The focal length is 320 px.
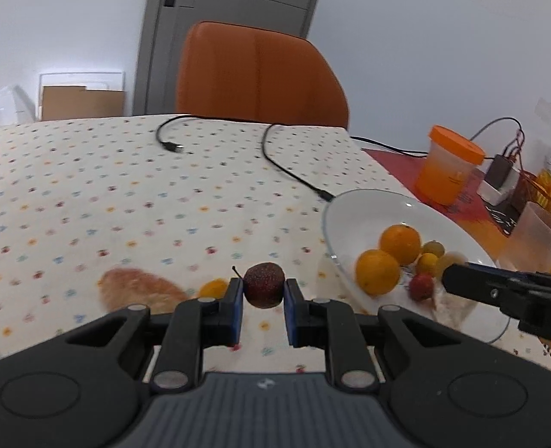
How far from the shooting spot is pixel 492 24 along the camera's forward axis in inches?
25.62

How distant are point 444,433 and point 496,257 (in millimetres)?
460

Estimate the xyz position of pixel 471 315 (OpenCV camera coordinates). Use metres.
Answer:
(0.187, 0.088, 0.253)

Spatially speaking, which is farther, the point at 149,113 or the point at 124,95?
the point at 149,113

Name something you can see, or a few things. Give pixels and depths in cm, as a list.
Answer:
- peeled fruit [140, 289]: 18.9 cm
- orange chair [260, 74]: 65.5 cm
- small orange [213, 289]: 20.4 cm
- white plate [359, 207]: 32.1 cm
- dark red bayberry [263, 285]: 13.9 cm

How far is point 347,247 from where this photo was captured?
0.285m

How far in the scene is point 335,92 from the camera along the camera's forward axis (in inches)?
29.10

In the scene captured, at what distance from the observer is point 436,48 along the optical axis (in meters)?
0.875

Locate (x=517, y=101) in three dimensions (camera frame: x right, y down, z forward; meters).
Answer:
(0.682, -0.330, 0.653)

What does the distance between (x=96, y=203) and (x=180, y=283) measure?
12.2 centimetres

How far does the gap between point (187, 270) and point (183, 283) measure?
13 millimetres

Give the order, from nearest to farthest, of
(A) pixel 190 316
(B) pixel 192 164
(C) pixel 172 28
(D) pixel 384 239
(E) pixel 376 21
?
(A) pixel 190 316
(D) pixel 384 239
(B) pixel 192 164
(E) pixel 376 21
(C) pixel 172 28

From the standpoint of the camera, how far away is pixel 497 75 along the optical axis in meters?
0.694

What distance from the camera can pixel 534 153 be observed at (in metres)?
0.633

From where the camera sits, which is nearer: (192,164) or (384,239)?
(384,239)

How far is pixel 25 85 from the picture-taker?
3.693 ft

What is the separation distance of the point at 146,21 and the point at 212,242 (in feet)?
4.844

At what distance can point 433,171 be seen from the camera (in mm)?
463
